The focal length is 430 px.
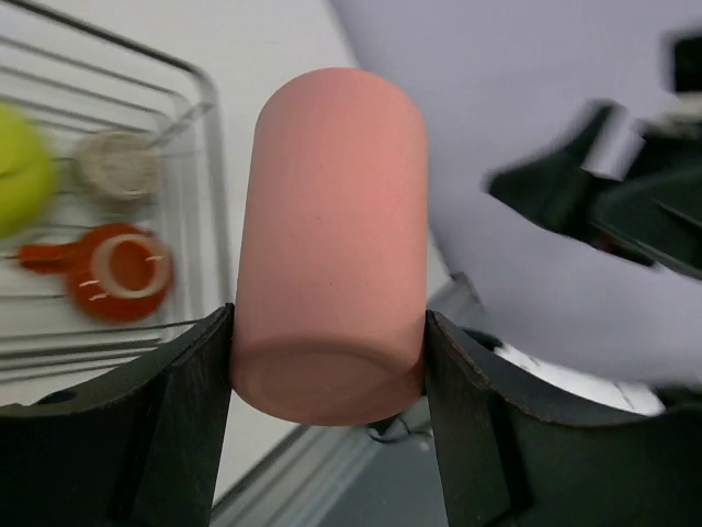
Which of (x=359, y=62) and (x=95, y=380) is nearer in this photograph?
(x=95, y=380)

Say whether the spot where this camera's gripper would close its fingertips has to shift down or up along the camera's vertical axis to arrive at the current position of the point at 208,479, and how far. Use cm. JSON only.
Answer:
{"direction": "down", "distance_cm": 3.8}

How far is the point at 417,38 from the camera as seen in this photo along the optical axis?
72.2 cm

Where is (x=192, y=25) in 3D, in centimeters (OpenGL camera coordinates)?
(-19.5, 29.8, -52.7)

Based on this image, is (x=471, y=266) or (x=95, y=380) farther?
(x=471, y=266)

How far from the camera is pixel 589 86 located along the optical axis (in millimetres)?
608

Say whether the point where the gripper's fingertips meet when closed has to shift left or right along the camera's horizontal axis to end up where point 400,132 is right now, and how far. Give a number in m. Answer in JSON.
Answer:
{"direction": "right", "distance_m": 0.024}

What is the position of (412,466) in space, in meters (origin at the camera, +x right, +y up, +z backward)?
(0.091, -0.285, -0.610)

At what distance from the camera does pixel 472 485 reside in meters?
0.088

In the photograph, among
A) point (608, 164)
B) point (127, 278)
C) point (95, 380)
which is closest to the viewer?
point (95, 380)

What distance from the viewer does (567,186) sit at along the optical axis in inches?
12.12

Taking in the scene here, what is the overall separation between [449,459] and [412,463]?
0.558 metres

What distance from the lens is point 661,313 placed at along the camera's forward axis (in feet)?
2.169

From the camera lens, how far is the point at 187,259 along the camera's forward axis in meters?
0.449

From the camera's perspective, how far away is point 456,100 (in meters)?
0.723

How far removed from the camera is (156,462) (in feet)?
0.268

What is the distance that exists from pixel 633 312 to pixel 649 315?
22mm

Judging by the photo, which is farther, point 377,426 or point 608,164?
point 608,164

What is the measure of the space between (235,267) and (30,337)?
0.205 metres

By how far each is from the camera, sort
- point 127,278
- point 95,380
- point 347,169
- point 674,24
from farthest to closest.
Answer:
1. point 674,24
2. point 127,278
3. point 347,169
4. point 95,380

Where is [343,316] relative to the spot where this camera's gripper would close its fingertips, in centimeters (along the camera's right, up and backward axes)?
(0.4, 0.4, 3.7)

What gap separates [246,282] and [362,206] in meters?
0.041

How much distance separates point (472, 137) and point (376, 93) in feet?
2.088

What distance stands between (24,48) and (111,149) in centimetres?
14.0

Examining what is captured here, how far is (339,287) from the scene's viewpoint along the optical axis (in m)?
0.115

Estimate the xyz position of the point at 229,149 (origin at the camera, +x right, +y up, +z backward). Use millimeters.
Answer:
(-146, 142, -522)

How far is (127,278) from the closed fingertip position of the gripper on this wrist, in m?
0.236
